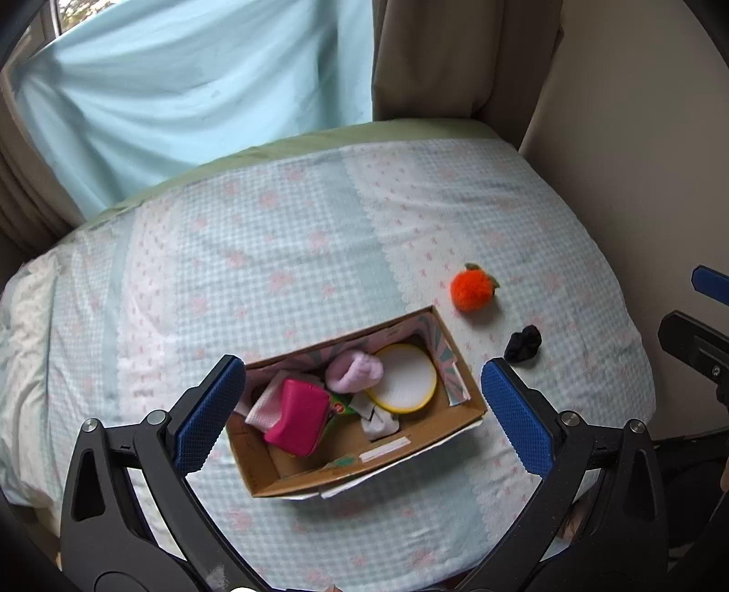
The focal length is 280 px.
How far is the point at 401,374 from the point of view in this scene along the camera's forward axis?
1.326ft

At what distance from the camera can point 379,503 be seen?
0.321 meters

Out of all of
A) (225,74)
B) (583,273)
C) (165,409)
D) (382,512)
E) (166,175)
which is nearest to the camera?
(382,512)

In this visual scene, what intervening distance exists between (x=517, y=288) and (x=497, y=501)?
1.317 ft

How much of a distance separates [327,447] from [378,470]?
0.118 meters

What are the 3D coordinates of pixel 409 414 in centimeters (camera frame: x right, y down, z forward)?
(6.8, 20.7, 38.9)

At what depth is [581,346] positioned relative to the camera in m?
0.430

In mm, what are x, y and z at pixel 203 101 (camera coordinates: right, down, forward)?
(-523, -573, 665)

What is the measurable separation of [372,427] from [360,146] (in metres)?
0.633

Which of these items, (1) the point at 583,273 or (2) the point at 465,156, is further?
(2) the point at 465,156

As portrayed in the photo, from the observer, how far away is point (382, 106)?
0.756 metres

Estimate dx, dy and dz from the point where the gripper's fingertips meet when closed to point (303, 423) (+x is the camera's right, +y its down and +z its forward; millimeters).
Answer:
(-79, 152, 191)

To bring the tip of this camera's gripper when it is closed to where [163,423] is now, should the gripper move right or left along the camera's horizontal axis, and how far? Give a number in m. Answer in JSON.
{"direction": "left", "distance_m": 0.062}

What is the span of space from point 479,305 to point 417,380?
15.9 cm

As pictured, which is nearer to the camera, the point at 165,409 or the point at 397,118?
the point at 165,409

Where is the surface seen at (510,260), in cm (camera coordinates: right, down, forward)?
(30.0, -3.8, 52.5)

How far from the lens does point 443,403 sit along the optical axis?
39.6 cm

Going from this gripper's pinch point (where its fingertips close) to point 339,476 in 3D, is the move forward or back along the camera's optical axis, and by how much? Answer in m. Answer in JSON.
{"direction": "forward", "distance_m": 0.136}

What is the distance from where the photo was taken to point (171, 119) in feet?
2.152

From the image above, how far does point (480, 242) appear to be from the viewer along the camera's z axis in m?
0.546

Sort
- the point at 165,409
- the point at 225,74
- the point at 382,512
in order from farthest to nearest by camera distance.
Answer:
1. the point at 225,74
2. the point at 165,409
3. the point at 382,512

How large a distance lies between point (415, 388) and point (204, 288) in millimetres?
426

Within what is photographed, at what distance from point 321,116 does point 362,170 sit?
0.457 meters

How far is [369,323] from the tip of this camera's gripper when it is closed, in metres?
0.340

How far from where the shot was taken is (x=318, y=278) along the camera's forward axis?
50.3 centimetres

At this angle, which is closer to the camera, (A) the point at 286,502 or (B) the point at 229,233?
(A) the point at 286,502

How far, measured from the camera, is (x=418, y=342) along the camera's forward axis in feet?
1.463
